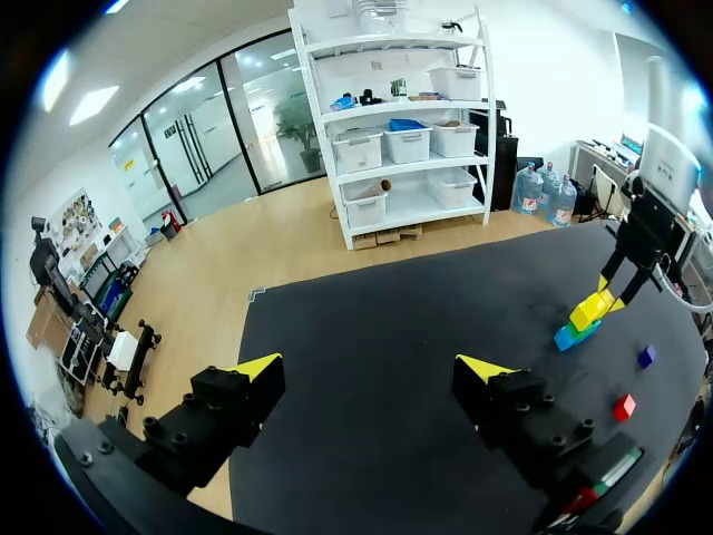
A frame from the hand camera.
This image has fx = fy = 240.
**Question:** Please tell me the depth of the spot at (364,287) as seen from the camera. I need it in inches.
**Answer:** 17.4 inches.

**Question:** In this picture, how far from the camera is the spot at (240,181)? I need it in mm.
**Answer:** Somewhere near 2812 millimetres.

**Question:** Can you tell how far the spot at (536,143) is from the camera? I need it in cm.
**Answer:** 163.2 centimetres from the camera.

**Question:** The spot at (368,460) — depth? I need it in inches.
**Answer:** Looks like 8.7 inches.

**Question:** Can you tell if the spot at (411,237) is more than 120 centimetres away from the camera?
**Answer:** yes

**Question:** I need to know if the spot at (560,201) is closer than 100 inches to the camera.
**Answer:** yes

